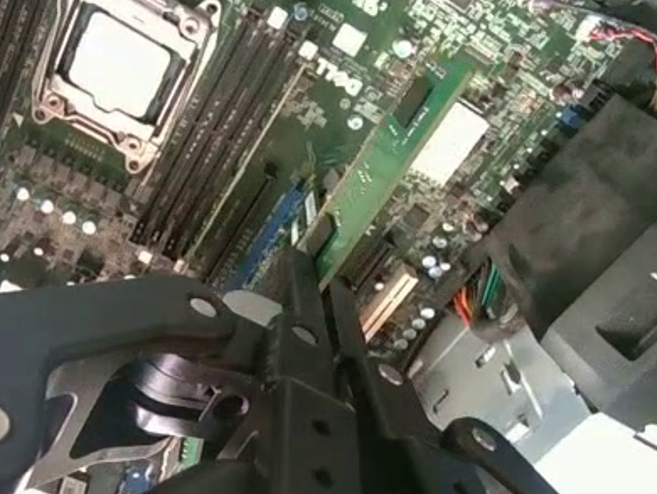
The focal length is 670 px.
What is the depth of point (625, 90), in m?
0.320
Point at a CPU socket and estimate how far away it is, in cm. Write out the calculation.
Location: (127, 51)
Opposite edges: (56, 17), (190, 91)
Size in pixels = sqrt((190 - 56)**2 + (91 - 17)**2) = 153 px
True size ~ 7.4 cm
Depth = focal length * true size / size in pixels = 670 * 7.4 / 153 = 32.4 cm
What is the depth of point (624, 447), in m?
0.284
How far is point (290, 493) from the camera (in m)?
0.080
